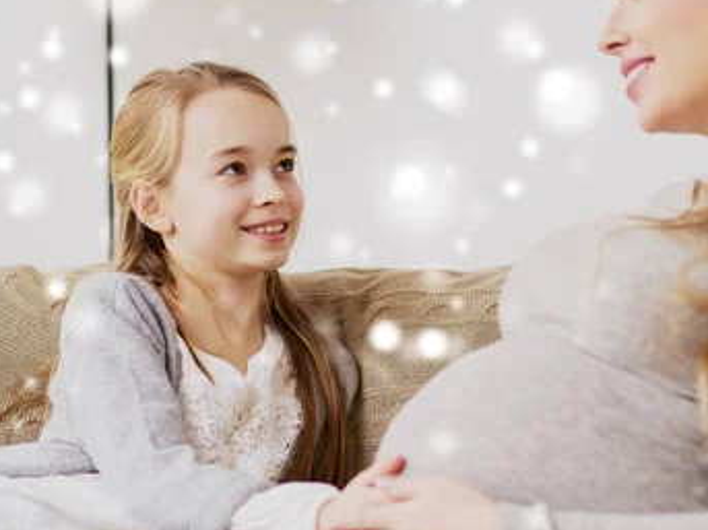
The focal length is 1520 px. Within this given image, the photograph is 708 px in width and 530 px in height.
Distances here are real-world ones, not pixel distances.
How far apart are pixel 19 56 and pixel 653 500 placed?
201 cm

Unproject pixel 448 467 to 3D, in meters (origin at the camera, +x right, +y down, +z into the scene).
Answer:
(0.07, 0.14, 1.07)

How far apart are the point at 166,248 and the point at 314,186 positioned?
0.81 m

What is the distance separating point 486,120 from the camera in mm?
2242

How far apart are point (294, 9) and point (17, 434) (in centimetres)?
109

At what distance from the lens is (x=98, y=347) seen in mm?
1402

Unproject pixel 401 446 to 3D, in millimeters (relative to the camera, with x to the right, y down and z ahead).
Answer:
(35, 134, 1129)

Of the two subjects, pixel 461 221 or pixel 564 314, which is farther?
pixel 461 221

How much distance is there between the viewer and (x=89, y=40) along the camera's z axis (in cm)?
272

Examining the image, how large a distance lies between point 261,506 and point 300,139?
1.29 m

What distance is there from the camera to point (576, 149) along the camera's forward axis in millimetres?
2145

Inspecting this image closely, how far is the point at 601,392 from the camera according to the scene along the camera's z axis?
1.04m

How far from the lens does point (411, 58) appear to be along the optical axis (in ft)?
7.63

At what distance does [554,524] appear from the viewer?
0.96 meters

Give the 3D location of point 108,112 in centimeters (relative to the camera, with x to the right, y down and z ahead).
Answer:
(-40, -25, 245)

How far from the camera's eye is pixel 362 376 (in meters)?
1.60

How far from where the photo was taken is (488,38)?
2238 mm

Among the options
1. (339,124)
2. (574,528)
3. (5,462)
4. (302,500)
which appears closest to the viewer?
(574,528)

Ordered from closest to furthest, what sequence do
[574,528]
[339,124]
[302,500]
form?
[574,528], [302,500], [339,124]

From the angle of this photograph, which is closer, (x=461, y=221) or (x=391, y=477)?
(x=391, y=477)

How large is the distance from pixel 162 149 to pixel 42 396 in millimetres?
289

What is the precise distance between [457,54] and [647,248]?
1.24 metres

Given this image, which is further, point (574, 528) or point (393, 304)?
point (393, 304)
